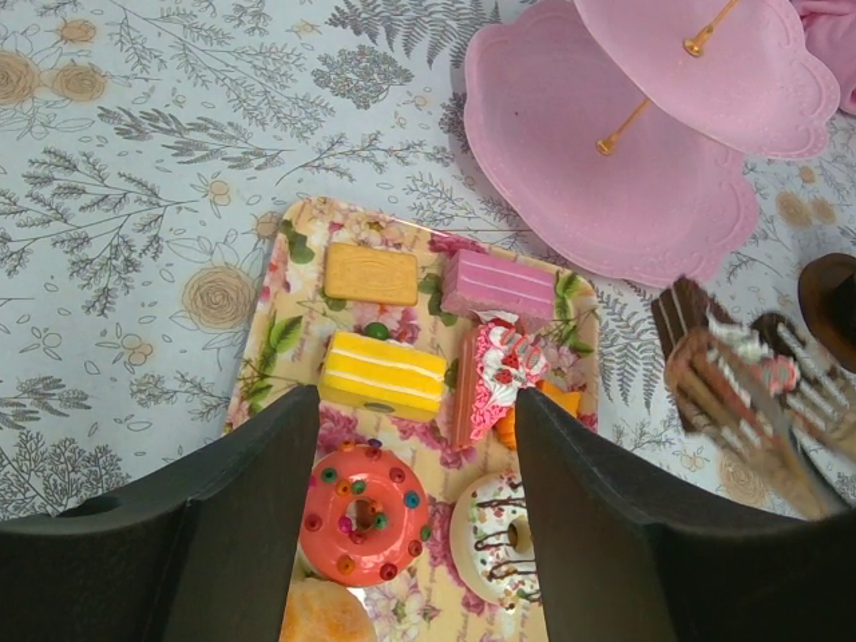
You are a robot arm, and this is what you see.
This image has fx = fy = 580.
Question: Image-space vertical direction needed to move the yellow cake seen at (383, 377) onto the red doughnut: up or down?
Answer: Down

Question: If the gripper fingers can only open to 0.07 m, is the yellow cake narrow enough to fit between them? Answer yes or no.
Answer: Yes

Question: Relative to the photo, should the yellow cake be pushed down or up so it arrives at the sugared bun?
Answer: Down

